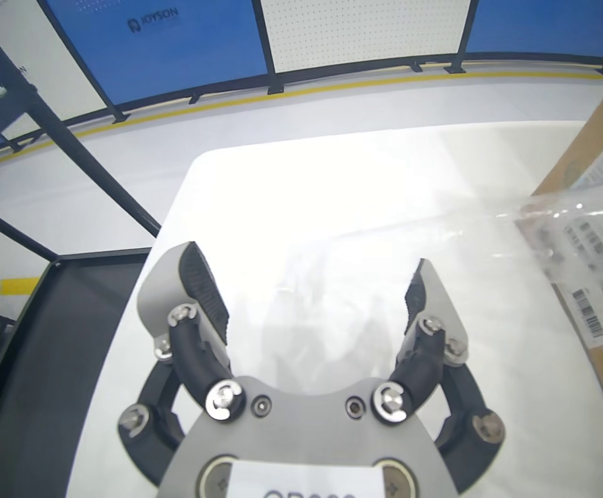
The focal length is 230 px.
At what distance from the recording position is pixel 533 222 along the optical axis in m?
0.177

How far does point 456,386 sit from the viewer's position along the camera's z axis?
73mm

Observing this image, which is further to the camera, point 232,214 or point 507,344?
point 232,214

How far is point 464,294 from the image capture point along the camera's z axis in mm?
172

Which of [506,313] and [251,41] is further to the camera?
[251,41]

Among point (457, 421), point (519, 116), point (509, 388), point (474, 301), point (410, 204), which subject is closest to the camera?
point (457, 421)

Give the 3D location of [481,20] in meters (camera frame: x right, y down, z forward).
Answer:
(1.266, -1.675, 1.444)

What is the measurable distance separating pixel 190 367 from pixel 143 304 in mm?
31

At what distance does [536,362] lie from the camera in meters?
0.140

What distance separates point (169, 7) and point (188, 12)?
12.3 centimetres

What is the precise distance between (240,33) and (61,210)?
1.682 m

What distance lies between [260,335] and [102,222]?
4.905 feet

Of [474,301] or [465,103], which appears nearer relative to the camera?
[474,301]

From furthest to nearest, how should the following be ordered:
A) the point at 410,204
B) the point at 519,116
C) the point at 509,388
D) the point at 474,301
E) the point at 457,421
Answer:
the point at 519,116
the point at 410,204
the point at 474,301
the point at 509,388
the point at 457,421

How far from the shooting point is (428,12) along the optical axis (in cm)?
144.2

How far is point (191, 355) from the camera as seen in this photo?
6.9 cm

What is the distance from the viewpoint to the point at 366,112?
1526 millimetres

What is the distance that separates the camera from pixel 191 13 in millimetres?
1407

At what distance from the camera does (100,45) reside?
148.6 cm

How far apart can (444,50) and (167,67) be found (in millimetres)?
2177

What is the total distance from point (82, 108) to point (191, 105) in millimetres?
990

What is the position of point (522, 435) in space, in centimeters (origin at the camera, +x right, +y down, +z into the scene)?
(13.0, 11.4, 12.0)

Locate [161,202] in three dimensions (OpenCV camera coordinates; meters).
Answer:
(-0.815, -0.259, 1.219)
